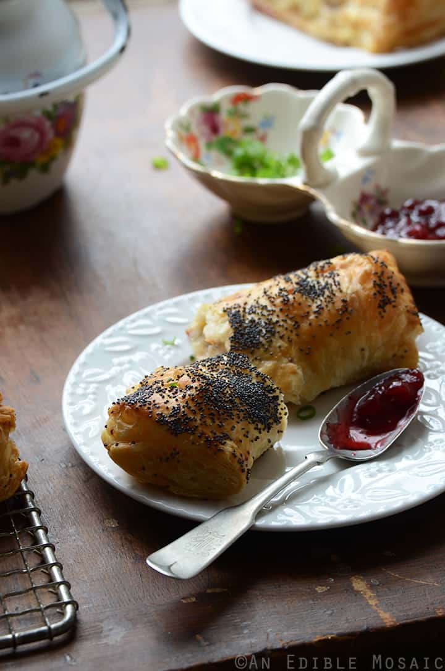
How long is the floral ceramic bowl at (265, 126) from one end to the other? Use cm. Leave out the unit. 10.0
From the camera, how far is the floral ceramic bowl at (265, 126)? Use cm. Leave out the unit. 67.4
